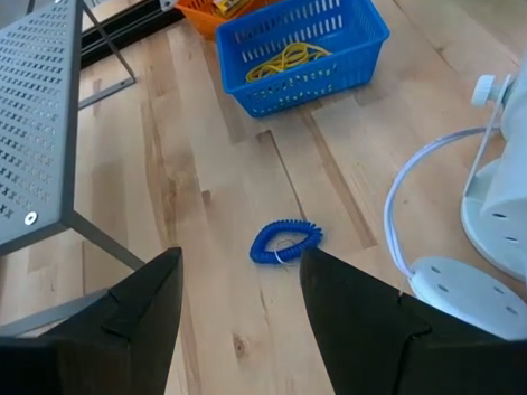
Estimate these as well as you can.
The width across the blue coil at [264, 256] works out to 4 cm.
